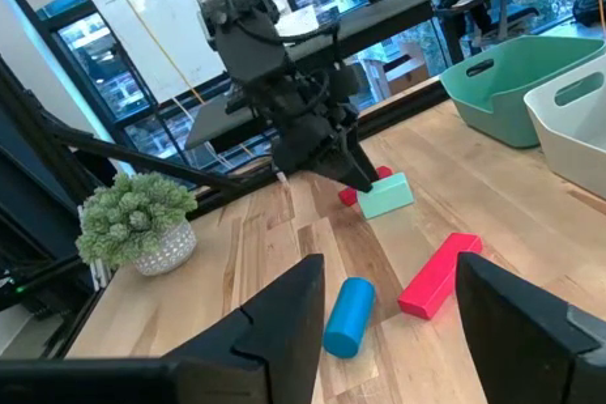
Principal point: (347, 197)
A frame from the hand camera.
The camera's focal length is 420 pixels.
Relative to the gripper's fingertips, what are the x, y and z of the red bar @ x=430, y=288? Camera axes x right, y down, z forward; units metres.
(0.050, 0.054, 0.233)

